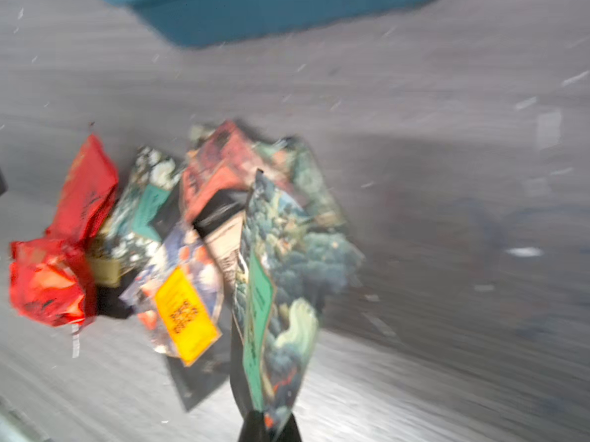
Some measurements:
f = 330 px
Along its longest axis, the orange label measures 5 cm.
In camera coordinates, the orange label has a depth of 20 cm.
